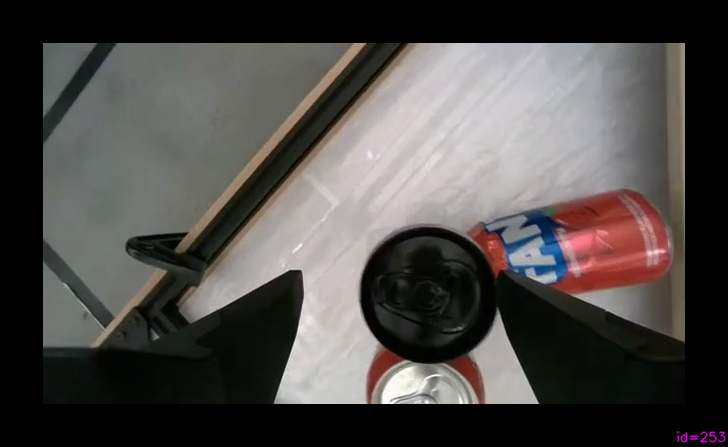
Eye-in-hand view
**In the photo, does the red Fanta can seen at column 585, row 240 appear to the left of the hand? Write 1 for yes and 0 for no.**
0

